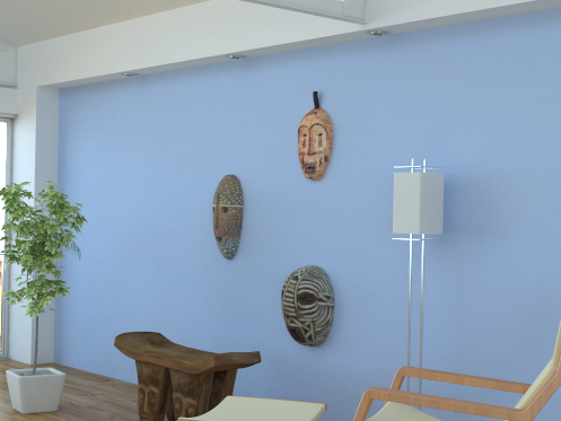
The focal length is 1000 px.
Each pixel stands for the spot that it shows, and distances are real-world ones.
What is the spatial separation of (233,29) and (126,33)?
1.19 metres

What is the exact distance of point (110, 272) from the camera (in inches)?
292

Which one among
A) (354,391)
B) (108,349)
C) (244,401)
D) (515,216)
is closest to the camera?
(244,401)

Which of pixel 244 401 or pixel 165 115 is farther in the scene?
pixel 165 115

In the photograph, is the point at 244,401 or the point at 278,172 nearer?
the point at 244,401

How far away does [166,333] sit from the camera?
6857mm

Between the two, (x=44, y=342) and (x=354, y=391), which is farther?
(x=44, y=342)

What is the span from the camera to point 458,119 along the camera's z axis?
196 inches

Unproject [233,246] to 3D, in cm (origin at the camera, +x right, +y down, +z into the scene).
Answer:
(-30, 23, 627)

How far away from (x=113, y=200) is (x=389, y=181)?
2.76 metres

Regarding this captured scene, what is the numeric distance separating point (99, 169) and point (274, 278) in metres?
2.16

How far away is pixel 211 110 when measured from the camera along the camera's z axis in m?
6.52

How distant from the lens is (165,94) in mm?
6920

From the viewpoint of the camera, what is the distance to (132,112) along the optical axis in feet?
23.7

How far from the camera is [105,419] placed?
591cm

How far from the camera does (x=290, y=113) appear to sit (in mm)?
5933

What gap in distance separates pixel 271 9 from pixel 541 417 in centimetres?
272

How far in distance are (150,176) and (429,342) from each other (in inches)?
107

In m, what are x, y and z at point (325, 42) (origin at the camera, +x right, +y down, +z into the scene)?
(0.25, -0.94, 5.61)

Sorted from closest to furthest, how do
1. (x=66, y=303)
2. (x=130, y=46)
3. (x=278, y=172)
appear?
1. (x=278, y=172)
2. (x=130, y=46)
3. (x=66, y=303)

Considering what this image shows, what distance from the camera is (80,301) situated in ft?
25.4

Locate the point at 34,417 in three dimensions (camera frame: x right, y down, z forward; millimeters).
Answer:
(-1457, 1223, 5925)

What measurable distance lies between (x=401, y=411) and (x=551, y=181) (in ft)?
4.32
